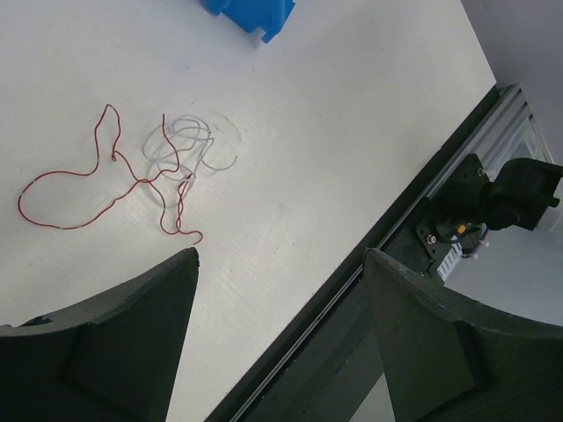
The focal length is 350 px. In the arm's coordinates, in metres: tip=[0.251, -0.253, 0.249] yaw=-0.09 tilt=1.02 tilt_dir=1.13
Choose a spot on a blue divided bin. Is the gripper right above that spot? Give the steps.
Blue divided bin: pixel (268, 15)
Where the gripper would land: (171, 241)
Offset right in the image ≈ 0.080 m
Offset up in the image ≈ 0.230 m
Image right, in the arm's axes = (cos(yaw), sin(yaw)) = (cos(-0.09), sin(-0.09)) = (0.996, -0.090)
Image up, in the arm's axes = (-sin(yaw), cos(yaw)) = (0.090, 0.996)
Move = offset right · image right + offset up · image up = 0.080 · (0.996, -0.090) + 0.230 · (0.090, 0.996) = (0.100, 0.222) m
Goal = tip + move = (0.251, -0.253) + (0.100, 0.222) = (0.351, -0.031) m
Length of the move = √(0.100² + 0.222²) = 0.243 m
Lined up (within 0.02 m)? 0.243 ≥ 0.02, so no
